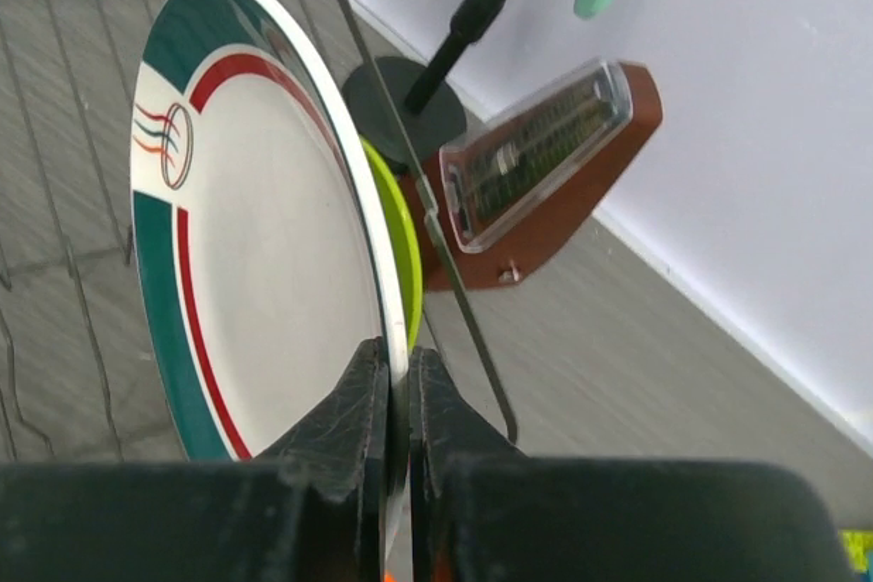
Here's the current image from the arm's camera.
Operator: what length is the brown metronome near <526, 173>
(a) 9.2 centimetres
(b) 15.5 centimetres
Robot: (b)
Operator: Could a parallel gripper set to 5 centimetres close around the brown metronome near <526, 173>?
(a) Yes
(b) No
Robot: (b)
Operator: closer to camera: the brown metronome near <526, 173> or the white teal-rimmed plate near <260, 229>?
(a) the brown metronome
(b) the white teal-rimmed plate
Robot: (b)
